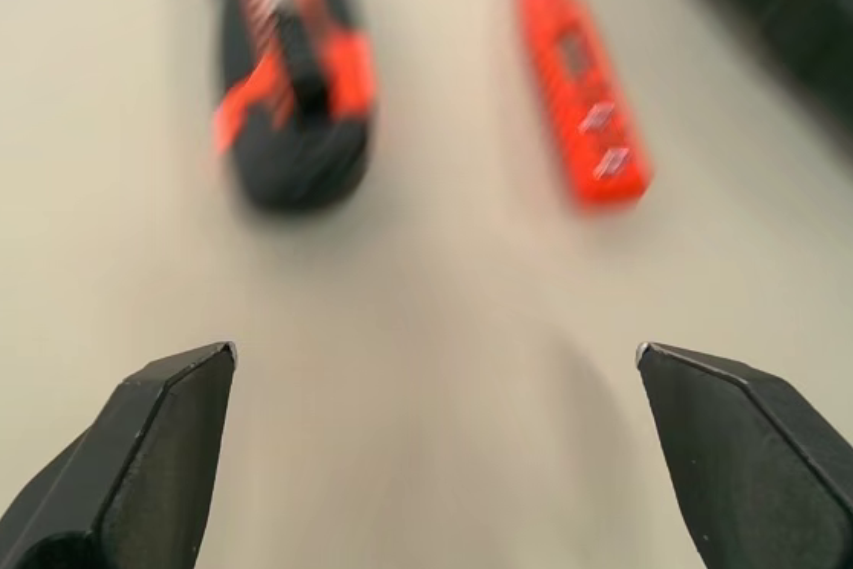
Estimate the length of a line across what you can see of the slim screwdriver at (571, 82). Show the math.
Physical size ≈ 1.8 cm
Endpoints: (541, 92), (612, 71)
Size in pixels = √((612 - 541)² + (92 - 71)²) = 74 px
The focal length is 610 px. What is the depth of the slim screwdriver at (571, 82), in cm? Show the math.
Depth = focal length × physical size / size in pixels = 610 × 1.8 / 74 = 14.8 cm
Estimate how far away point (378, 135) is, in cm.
15.6
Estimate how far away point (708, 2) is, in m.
0.173
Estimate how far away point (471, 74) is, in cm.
16.3
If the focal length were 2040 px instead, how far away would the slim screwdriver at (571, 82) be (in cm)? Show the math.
Depth = focal length × physical size / size in pixels = 2040 × 1.8 / 74 = 49.6 cm
